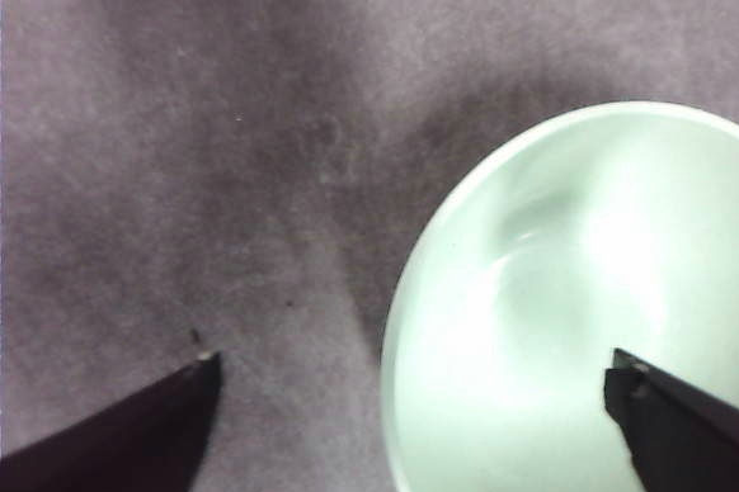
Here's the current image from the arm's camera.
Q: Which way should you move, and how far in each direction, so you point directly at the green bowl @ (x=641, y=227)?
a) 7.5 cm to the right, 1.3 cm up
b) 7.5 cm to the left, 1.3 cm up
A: a
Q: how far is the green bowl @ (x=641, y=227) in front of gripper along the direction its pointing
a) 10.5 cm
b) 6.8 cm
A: b
